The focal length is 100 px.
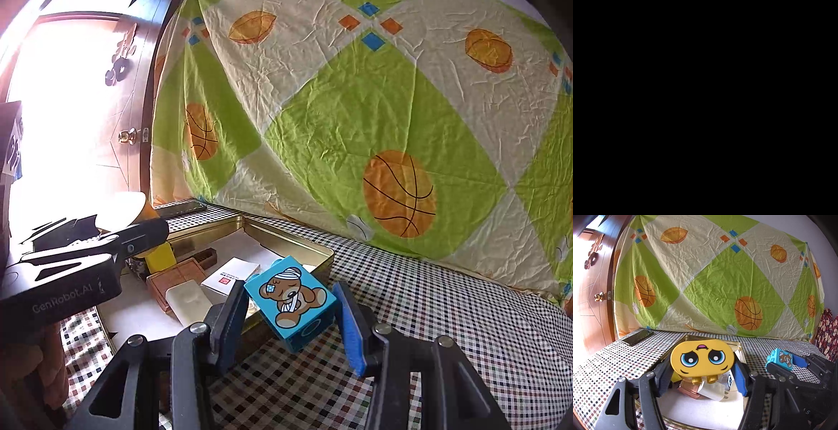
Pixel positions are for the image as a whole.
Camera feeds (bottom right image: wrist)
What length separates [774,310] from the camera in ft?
1.434

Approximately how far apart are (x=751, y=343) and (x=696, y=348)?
0.412 metres

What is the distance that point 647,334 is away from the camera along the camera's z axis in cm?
41.4

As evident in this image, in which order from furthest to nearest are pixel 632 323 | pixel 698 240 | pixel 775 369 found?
pixel 632 323
pixel 698 240
pixel 775 369

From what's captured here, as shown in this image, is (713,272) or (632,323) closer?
(713,272)

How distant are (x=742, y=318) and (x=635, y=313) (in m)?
0.549

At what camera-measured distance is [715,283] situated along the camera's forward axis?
41.6cm

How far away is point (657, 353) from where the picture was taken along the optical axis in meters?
0.302

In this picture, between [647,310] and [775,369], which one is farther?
[647,310]

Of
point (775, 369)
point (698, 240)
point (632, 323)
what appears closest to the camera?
point (775, 369)

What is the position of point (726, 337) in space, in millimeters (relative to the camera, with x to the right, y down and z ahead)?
(103, 71, 486)

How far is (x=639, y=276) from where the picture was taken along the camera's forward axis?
395mm

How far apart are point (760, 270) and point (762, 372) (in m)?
0.435

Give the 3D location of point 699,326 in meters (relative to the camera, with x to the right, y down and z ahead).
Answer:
(-0.029, 0.020, 0.498)

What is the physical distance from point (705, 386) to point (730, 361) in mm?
100

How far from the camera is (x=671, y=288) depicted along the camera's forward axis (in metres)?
0.439

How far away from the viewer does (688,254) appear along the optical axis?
0.380 m

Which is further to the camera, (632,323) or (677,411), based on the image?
(632,323)

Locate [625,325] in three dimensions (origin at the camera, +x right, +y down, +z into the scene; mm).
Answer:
(-472, 10, 474)

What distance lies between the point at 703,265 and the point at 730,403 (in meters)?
0.473

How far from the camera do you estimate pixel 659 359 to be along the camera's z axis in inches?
8.12

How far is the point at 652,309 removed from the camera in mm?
447

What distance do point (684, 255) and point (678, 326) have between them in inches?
13.43
